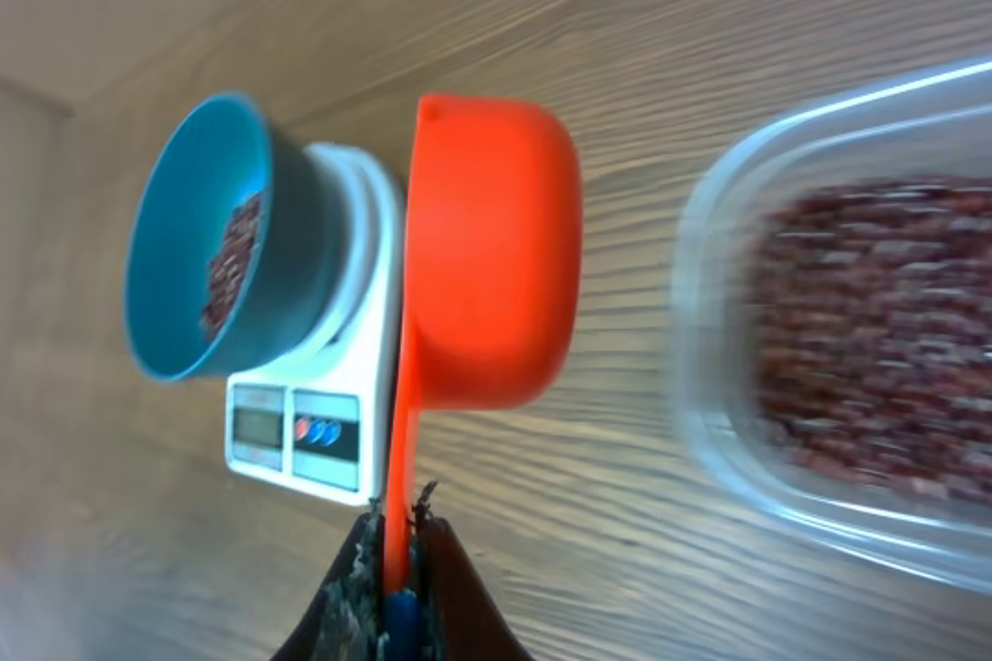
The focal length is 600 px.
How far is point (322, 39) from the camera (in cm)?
47.9
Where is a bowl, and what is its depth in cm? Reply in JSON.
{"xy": [228, 162], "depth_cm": 39.6}
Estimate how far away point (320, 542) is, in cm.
37.1
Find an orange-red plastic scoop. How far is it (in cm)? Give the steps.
Position in the image: (493, 199)
Edge pixels: (401, 342), (564, 354)
Span in pixels = sqrt((564 - 401)^2 + (354 - 342)^2) = 163 px
True span: about 2.8 cm
Distance from the camera = focal length * true span / span in pixels = 600 * 2.8 / 163 = 10.3 cm
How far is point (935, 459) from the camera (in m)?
0.164
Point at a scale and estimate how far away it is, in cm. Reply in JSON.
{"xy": [309, 403], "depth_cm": 37.0}
